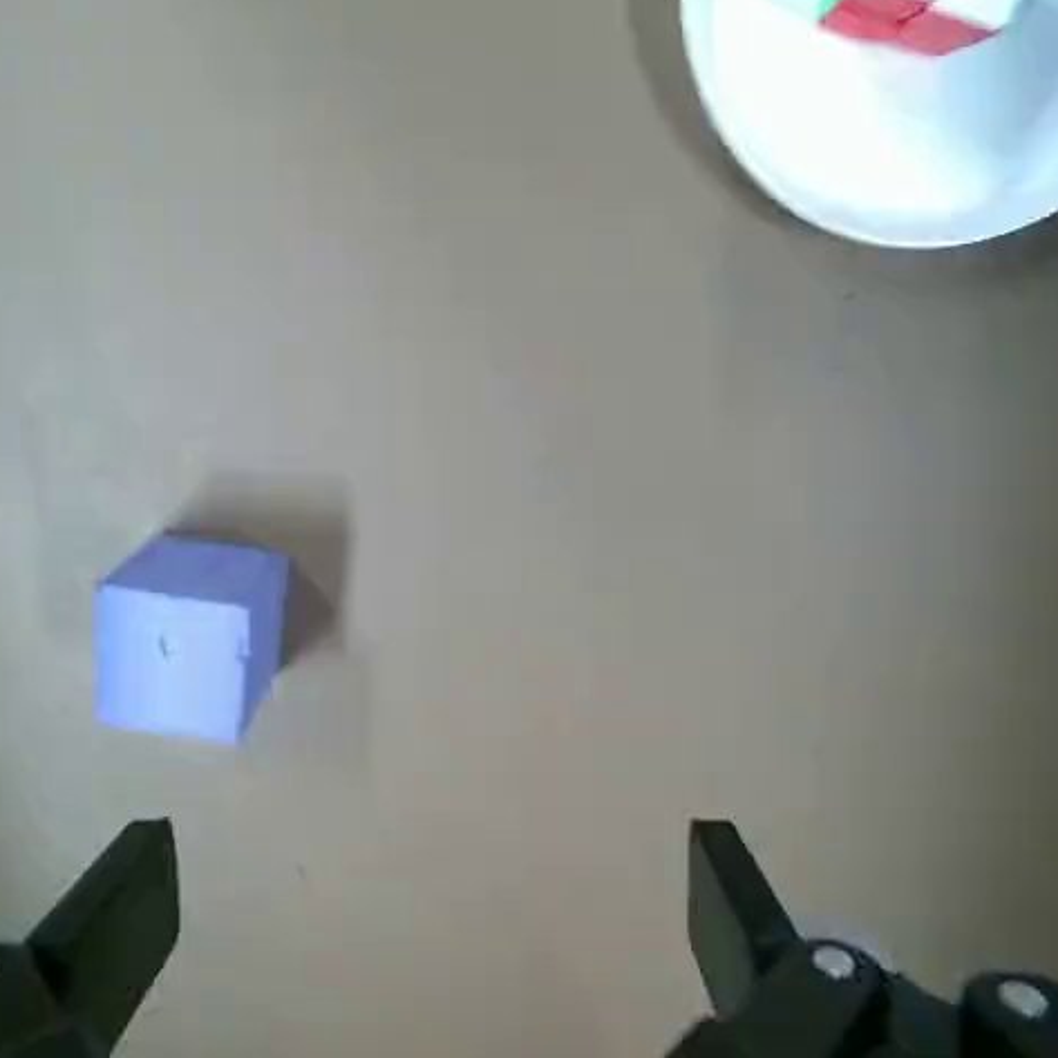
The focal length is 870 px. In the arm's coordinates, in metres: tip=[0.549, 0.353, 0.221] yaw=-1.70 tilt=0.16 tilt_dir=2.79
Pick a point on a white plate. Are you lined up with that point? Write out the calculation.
White plate: pixel (884, 146)
Spot straight below the gripper: (488, 513)
Offset right in the image: about 0.146 m
Offset up in the image: about 0.142 m
Image right, in the arm's axes = (cos(yaw), sin(yaw)) = (cos(-1.70), sin(-1.70)) = (-0.129, -0.992)
Image up, in the arm's axes = (-sin(yaw), cos(yaw)) = (0.992, -0.129)
Move = offset right * image right + offset up * image up = 0.146 * (-0.129, -0.992) + 0.142 * (0.992, -0.129) = (0.122, -0.163) m
Goal = tip + move = (0.549, 0.353) + (0.122, -0.163) = (0.671, 0.190) m
Length of the move = sqrt(0.122^2 + (-0.163)^2) = 0.204 m
Lined up (within 0.02 m)? 0.204 >= 0.02, so no
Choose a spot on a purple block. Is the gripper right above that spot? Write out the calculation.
Purple block: pixel (189, 616)
Spot straight below the gripper: (488, 513)
Offset right in the image: about -0.110 m
Offset up in the image: about -0.024 m
Image right, in the arm's axes = (cos(yaw), sin(yaw)) = (cos(-1.70), sin(-1.70)) = (-0.129, -0.992)
Image up, in the arm's axes = (-sin(yaw), cos(yaw)) = (0.992, -0.129)
Move = offset right * image right + offset up * image up = -0.110 * (-0.129, -0.992) + (-0.024) * (0.992, -0.129) = (-0.010, 0.112) m
Goal = tip + move = (0.549, 0.353) + (-0.010, 0.112) = (0.539, 0.465) m
Length of the move = sqrt((-0.010)^2 + 0.112^2) = 0.112 m
Lined up (within 0.02 m)? 0.112 >= 0.02, so no
